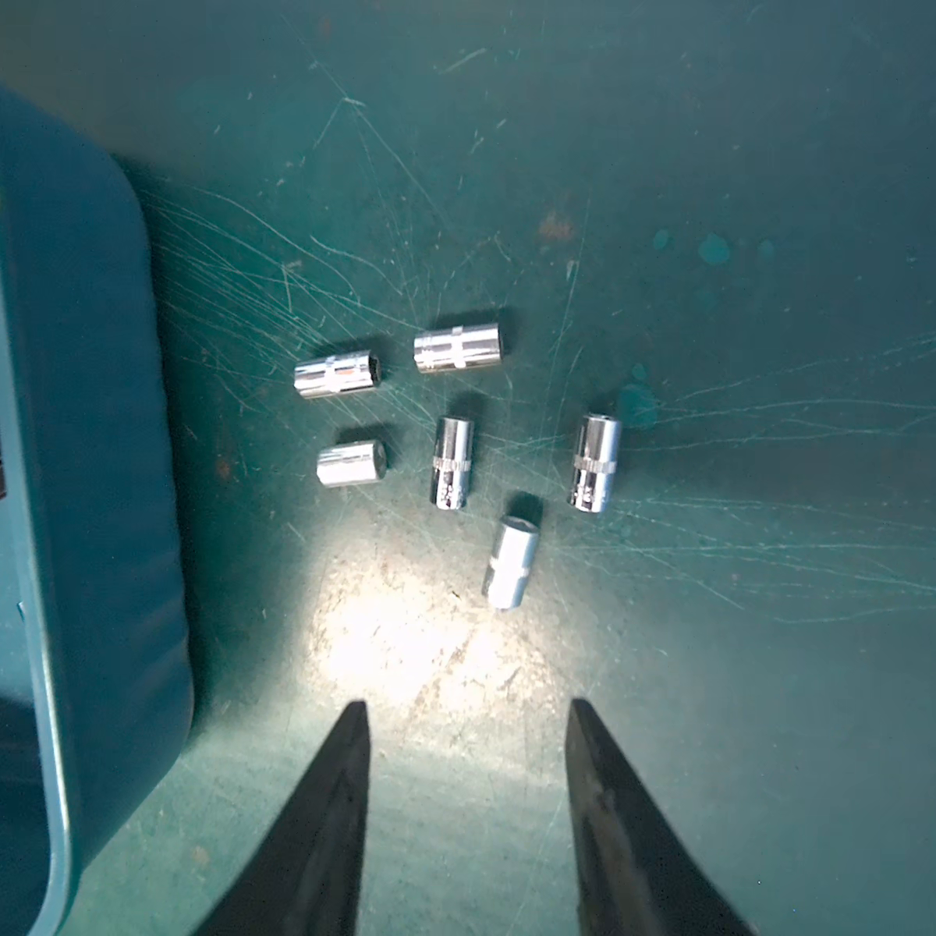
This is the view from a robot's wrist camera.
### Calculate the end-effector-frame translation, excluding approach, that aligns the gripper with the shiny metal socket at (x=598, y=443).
Right: 4.1 cm / up: 2.3 cm.

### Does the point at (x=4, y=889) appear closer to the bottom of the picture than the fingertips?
Yes.

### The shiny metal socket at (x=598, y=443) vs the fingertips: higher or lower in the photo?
Higher.

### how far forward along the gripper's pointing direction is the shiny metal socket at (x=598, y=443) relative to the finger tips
7.4 cm.

